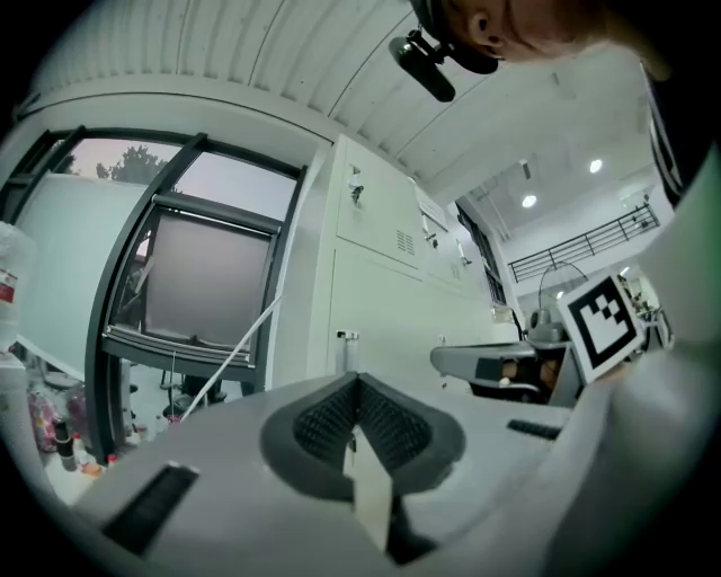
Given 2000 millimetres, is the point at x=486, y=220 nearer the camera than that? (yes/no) No
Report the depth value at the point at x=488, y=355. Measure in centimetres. The camera is 11.4 centimetres from the point at x=488, y=355.
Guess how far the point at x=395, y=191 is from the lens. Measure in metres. About 0.518 metres.
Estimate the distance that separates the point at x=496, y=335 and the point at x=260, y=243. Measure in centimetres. It's about 144.8 centimetres.
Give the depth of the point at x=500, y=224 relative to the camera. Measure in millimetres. Somewhere near 4867 millimetres.
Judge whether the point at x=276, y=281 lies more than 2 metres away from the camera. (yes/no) No
